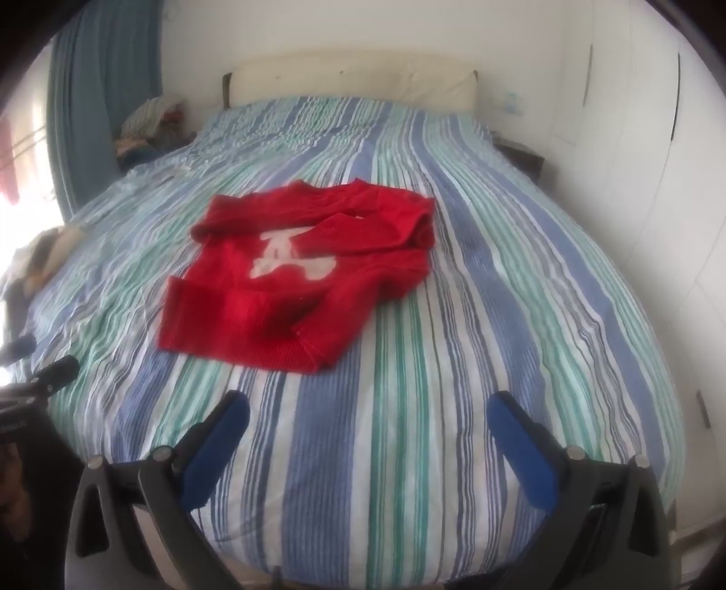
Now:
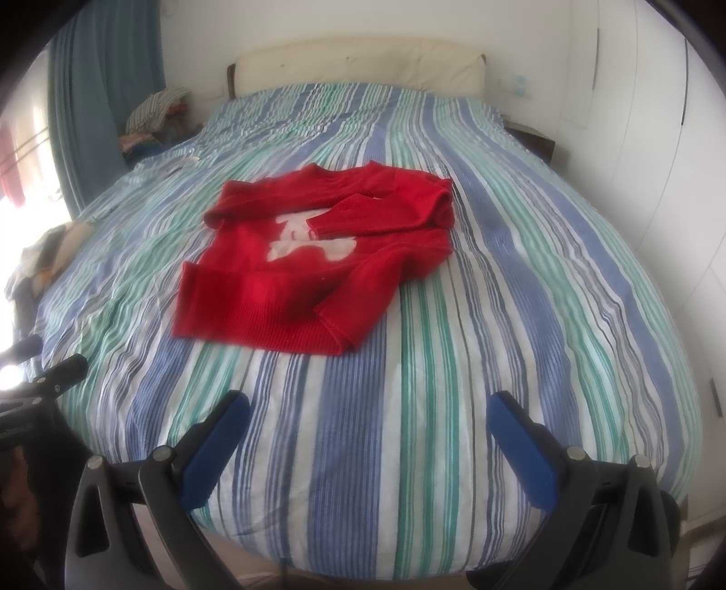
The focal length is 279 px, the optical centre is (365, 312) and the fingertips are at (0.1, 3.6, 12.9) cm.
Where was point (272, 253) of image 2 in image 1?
[255, 270]
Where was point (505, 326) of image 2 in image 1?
[479, 347]
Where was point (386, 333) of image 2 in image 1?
[361, 352]
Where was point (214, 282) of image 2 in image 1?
[198, 298]
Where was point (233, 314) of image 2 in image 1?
[215, 329]
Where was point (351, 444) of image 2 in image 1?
[324, 457]
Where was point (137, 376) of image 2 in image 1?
[123, 385]
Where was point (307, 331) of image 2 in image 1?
[285, 348]
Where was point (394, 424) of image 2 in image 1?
[365, 440]
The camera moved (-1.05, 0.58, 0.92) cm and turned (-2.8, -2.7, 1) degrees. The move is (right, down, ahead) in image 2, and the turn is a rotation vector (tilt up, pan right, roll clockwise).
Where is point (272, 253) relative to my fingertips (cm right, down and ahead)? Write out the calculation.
In image 1: (255, 270)
Lens distortion: small
Without the rotation = (255, 270) rotated by (2.8, 2.7, -1) degrees = (268, 259)
Disparity in y = 259 - 253 = 6 px, too small to triangulate
Estimated depth: about 33.6 cm
Right of the camera: about -11.9 cm
Down from the camera: about -7.6 cm
From the fingertips = (right, down, depth) - fingertips = (-11.9, -7.6, 33.6) - (0.1, 3.6, 12.9) = (-12.0, -11.2, 20.7) cm
Would closing now pinch that exact spot? no
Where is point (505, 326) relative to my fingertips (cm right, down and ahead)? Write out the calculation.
In image 1: (479, 347)
Lens distortion: too large to triangulate
Estimated depth: about 26.3 cm
Right of the camera: about 14.4 cm
Down from the camera: about 1.5 cm
From the fingertips = (right, down, depth) - fingertips = (14.4, 1.5, 26.3) - (0.1, 3.6, 12.9) = (14.3, -2.1, 13.4) cm
Would closing now pinch that exact spot? no
